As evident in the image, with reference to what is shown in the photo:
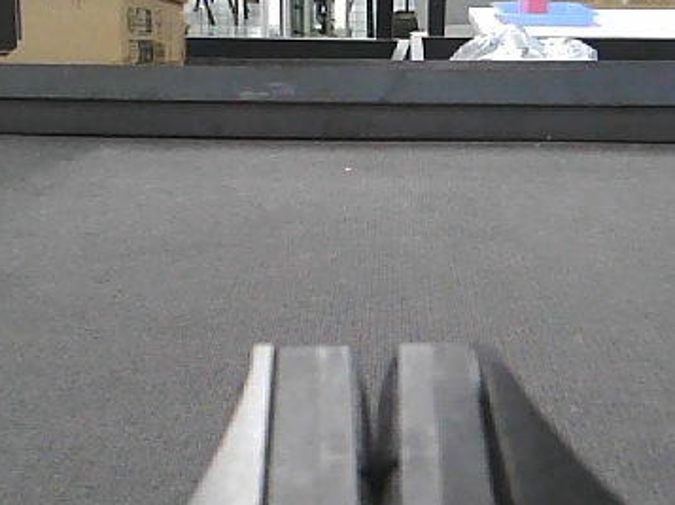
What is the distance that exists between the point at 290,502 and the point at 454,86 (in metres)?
0.853

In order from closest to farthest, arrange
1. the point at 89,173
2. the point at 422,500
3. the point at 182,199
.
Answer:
the point at 422,500 < the point at 182,199 < the point at 89,173

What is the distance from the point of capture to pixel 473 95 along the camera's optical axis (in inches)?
35.95

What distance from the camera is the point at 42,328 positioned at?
1.802 feet

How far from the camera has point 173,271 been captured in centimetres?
62.3

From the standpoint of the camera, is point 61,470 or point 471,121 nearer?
point 61,470

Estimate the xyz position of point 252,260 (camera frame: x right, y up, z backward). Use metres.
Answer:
(-0.058, -0.005, -0.643)

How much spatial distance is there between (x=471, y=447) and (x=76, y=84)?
910mm

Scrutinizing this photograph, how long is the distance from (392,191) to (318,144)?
0.170m

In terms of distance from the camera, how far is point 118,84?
0.936 meters

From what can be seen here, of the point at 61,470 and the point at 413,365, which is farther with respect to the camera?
the point at 61,470

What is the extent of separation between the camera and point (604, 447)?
42.8 cm

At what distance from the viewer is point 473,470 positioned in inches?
3.55

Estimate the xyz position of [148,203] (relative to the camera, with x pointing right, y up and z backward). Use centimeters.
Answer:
(-15.2, 4.0, -75.7)

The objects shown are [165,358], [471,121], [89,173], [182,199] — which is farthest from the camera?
[471,121]

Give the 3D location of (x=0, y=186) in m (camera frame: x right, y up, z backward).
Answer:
(-0.285, 0.057, -0.804)

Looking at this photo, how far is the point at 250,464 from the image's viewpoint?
0.095 metres

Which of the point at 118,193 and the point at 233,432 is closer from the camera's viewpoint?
the point at 233,432

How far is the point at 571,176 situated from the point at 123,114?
0.453m

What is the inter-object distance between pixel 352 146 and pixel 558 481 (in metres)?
0.837

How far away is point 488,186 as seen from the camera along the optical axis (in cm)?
78.7

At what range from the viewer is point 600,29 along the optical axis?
198.6 centimetres

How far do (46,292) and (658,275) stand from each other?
39.1 cm
